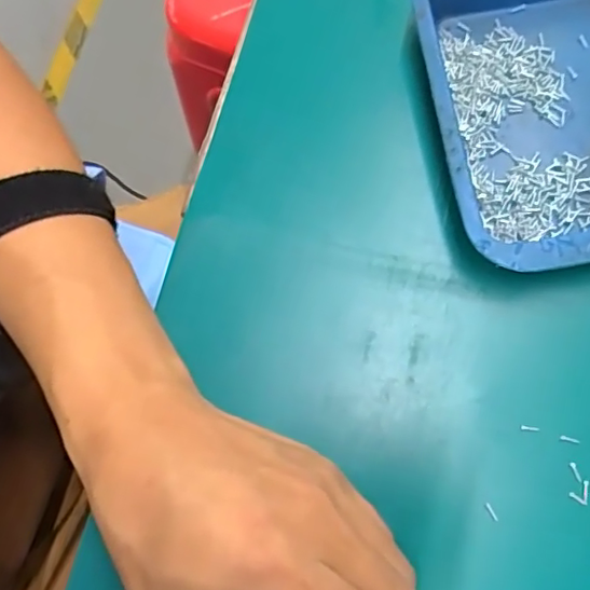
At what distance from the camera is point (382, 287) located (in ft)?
0.87

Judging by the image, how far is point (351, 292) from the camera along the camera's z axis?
0.27 m

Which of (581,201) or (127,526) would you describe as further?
(581,201)

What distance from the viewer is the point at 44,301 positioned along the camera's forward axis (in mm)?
239

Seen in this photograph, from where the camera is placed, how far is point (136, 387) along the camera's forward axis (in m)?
0.23

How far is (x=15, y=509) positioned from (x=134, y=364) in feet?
0.54

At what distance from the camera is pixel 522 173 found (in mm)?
266

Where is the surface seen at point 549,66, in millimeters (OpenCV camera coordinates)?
(120, -108, 278)

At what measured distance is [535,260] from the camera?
0.776ft

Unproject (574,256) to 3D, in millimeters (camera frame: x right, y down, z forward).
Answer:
(111, -15, 234)

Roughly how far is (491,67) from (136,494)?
236mm

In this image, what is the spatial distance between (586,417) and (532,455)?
0.03 meters

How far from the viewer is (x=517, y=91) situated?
0.28m

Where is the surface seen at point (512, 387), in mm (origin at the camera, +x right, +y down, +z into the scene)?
(91, 39, 248)

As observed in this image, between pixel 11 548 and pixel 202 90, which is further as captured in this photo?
pixel 202 90

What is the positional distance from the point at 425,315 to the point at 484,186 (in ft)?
0.21

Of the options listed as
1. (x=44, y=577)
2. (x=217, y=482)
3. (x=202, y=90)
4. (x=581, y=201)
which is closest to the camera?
(x=217, y=482)

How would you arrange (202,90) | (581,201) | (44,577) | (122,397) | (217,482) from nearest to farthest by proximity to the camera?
1. (217,482)
2. (122,397)
3. (581,201)
4. (44,577)
5. (202,90)

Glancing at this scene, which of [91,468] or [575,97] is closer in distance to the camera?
[91,468]

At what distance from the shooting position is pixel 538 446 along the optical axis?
0.24m

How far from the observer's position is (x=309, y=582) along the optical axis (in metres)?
0.18

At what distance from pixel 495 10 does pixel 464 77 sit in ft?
0.15

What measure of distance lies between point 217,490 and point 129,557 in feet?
0.11
